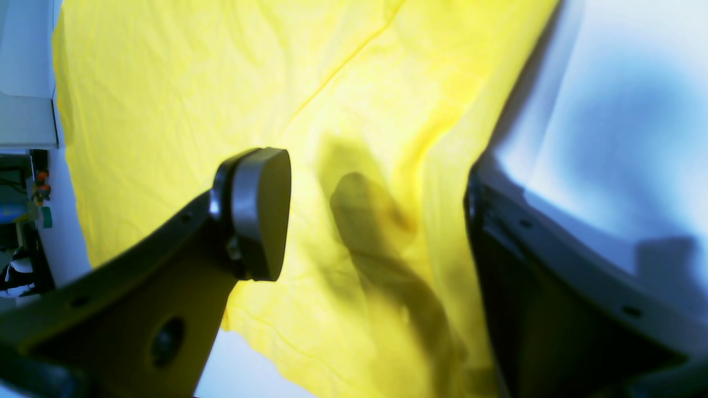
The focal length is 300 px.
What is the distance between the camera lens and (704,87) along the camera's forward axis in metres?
0.079

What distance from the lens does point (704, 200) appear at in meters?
0.082

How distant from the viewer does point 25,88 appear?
1.798 ft
